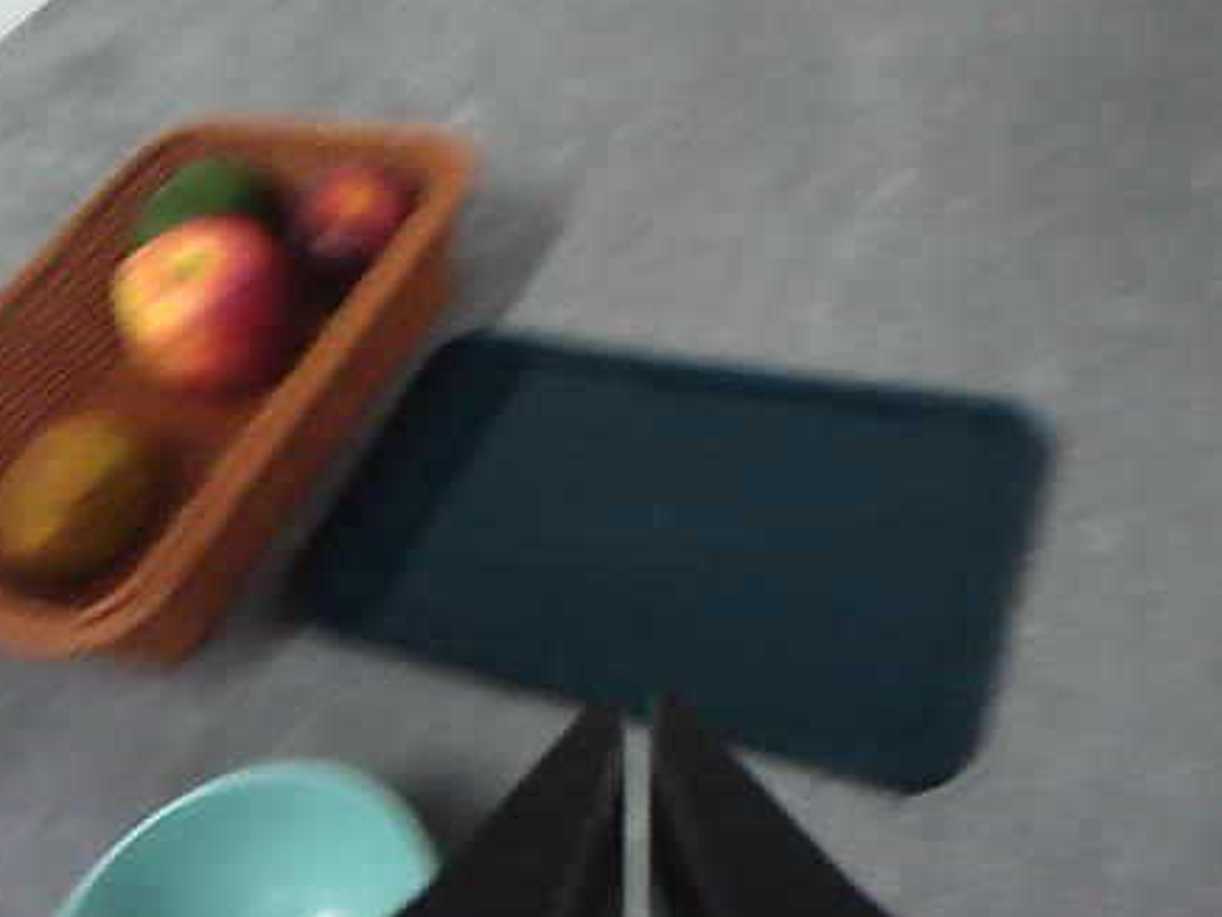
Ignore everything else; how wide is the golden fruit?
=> 5.3cm
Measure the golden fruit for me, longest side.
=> 7.5cm
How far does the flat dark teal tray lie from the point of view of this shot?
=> 46.9cm
